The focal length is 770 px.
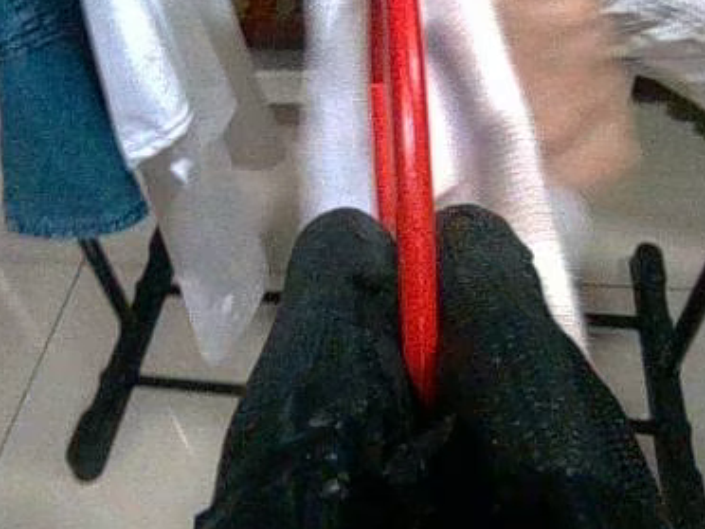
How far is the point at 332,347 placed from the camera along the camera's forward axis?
2.57 inches

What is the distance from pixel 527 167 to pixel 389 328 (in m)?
0.06

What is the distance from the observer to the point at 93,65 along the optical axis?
43.5cm

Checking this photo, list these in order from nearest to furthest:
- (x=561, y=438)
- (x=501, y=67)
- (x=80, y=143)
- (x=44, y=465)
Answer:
(x=561, y=438) < (x=501, y=67) < (x=80, y=143) < (x=44, y=465)

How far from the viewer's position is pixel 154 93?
16.12 inches

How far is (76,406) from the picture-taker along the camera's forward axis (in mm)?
947

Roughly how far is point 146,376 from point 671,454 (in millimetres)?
619

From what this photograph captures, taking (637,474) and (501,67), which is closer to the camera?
(637,474)

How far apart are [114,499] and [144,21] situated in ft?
2.11

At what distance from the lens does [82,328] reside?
1.02 m

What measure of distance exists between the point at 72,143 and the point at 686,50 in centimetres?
38.3

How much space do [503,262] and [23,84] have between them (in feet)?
1.34

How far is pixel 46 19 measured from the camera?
1.337ft

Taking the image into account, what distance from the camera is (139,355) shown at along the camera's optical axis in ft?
3.21

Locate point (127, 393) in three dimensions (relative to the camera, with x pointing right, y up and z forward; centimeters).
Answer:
(-27.4, -15.5, 95.4)

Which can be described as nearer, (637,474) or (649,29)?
(637,474)

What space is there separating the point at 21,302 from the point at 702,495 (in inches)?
34.30

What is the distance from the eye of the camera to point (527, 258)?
8.3 cm

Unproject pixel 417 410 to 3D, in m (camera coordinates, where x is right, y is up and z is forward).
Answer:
(0.006, -0.013, 0.070)

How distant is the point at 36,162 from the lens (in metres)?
0.45

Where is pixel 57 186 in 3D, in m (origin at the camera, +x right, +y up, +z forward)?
(-0.176, 0.047, 0.456)

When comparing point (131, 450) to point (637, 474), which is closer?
point (637, 474)

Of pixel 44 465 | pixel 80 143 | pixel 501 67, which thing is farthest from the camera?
pixel 44 465
